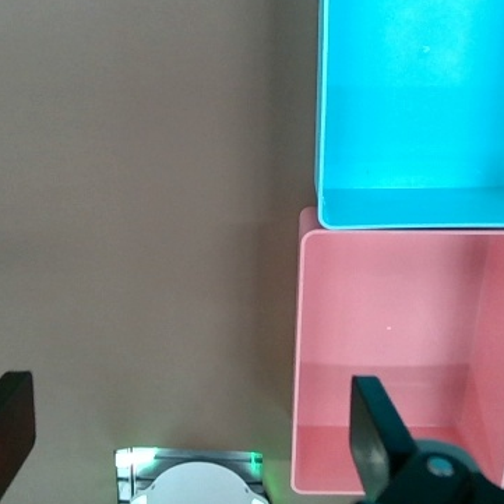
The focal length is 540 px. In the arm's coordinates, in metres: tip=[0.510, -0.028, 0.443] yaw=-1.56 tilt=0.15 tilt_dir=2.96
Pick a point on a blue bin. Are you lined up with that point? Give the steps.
Blue bin: pixel (324, 63)
Going straight down, the gripper lands at: (229, 139)
Error right in the picture ≈ 0.087 m
Error up in the picture ≈ 0.084 m
Picture right, in the arm's axes = (cos(yaw), sin(yaw)) = (cos(-1.56), sin(-1.56)) = (0.011, -1.000)
Picture up, in the arm's axes = (-sin(yaw), cos(yaw)) = (1.000, 0.011)
Move = error right × picture right + error up × picture up = 0.087 × (0.011, -1.000) + 0.084 × (1.000, 0.011) = (0.085, -0.086) m
Goal = tip + move = (0.510, -0.028) + (0.085, -0.086) = (0.595, -0.114) m
Length of the move = √(0.085² + (-0.086)²) = 0.121 m
Lined up (within 0.02 m)? 0.121 ≥ 0.02, so no
